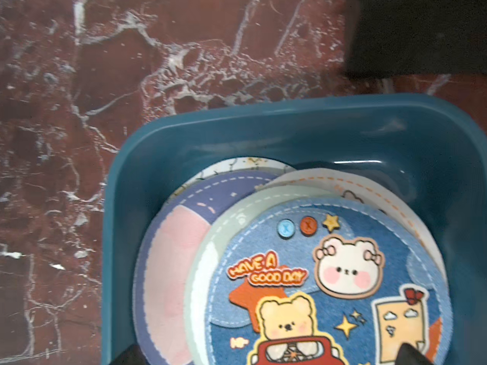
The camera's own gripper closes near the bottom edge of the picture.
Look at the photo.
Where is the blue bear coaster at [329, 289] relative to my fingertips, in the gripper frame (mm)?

45mm right, 49mm down and 87mm forward.

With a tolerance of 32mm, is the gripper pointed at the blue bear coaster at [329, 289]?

no

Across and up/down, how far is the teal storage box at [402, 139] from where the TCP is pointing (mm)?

97mm right and 47mm up.

